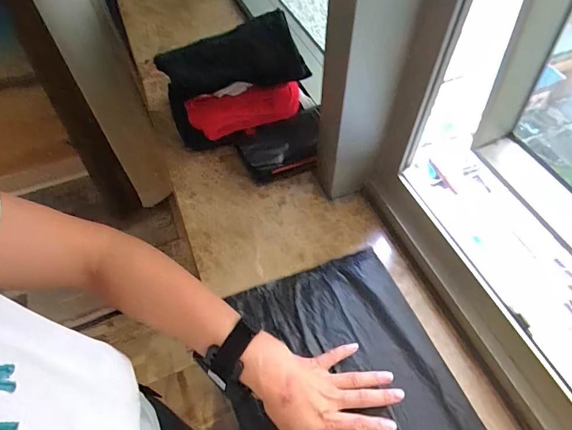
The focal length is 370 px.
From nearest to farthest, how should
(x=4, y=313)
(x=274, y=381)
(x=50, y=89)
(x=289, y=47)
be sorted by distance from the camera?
(x=4, y=313), (x=274, y=381), (x=289, y=47), (x=50, y=89)

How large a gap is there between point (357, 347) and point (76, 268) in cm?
30.1

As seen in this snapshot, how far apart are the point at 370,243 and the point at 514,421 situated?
25.6 cm

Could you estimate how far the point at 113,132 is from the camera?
4.176ft

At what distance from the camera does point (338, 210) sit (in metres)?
0.558

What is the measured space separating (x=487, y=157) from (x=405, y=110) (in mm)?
145

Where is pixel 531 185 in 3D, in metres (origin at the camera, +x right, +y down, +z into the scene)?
(0.346, -0.042, 0.522)

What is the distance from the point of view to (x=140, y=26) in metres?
0.908

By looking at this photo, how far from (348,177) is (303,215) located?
94 mm

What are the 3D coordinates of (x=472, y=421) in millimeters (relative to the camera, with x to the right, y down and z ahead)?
(203, 224, 402)

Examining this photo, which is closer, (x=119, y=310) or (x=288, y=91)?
(x=119, y=310)

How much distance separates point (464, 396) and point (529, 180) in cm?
30.8

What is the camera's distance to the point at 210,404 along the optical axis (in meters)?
1.199

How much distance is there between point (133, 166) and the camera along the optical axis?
1.335 m

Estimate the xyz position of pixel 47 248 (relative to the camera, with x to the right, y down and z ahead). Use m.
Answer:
(-0.194, 0.027, 0.301)

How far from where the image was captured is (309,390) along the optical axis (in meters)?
0.355

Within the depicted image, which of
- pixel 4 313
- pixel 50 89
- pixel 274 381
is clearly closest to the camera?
pixel 4 313

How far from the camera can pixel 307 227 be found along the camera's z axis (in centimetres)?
54.0

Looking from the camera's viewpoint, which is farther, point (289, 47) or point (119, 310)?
point (289, 47)

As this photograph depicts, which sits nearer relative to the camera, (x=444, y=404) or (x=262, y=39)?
(x=444, y=404)

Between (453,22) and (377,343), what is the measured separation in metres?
0.355

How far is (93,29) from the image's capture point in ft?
3.428

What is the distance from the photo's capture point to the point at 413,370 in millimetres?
430
